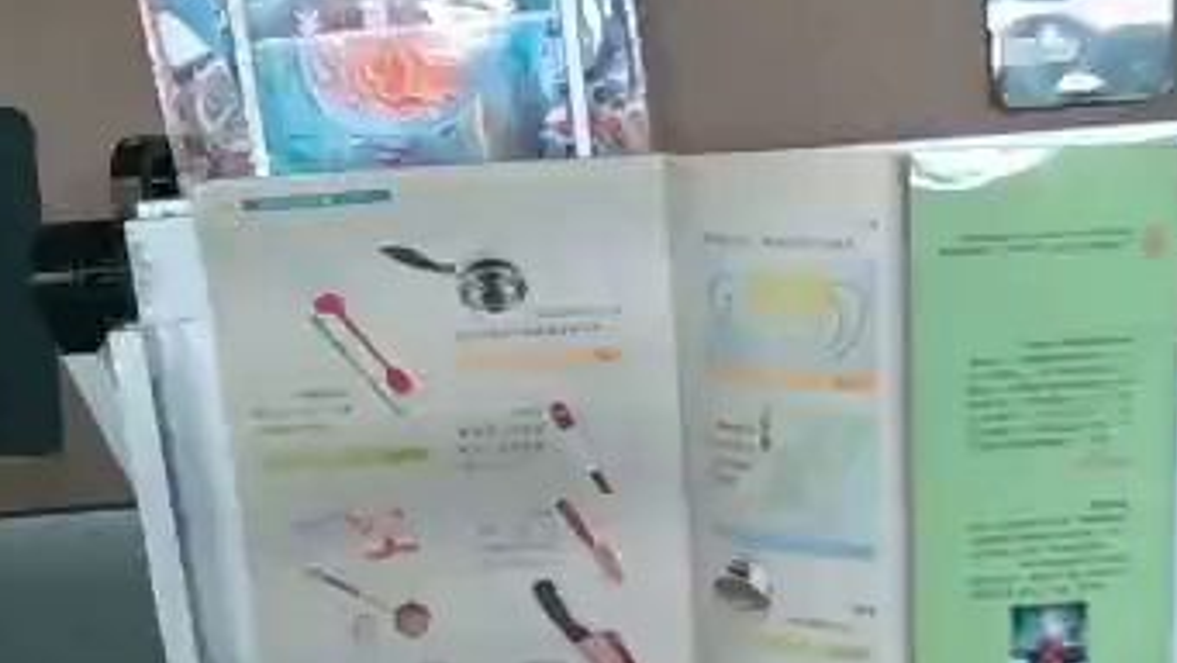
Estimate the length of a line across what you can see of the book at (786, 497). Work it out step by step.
True size: about 32.9 cm
Opposite edges: (239, 497), (1171, 497)
Size in the image = 1171 - 239 = 932 px
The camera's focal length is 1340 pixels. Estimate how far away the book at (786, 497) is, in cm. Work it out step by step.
Distance from the camera = focal length * true size / size in the image = 1340 * 32.9 / 932 = 47.3 cm
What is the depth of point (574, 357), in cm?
47.6
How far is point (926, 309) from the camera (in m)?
0.42
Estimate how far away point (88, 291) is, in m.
0.47
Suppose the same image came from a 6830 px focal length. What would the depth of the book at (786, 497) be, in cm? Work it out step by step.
Distance from the camera = focal length * true size / size in the image = 6830 * 32.9 / 932 = 241.1 cm
